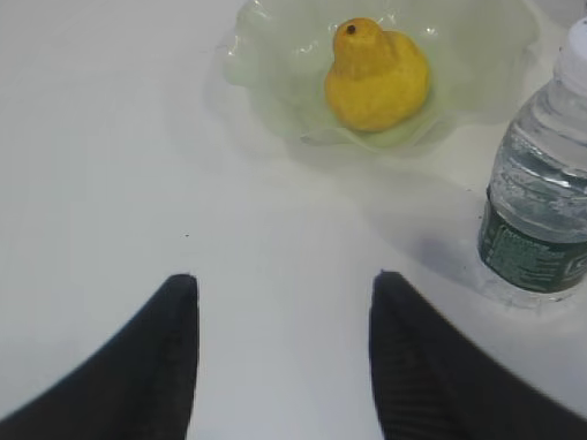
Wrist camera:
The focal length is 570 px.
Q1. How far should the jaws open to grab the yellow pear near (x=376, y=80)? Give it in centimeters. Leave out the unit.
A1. 6.9

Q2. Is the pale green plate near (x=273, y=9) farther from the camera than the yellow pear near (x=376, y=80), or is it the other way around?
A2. pale green plate

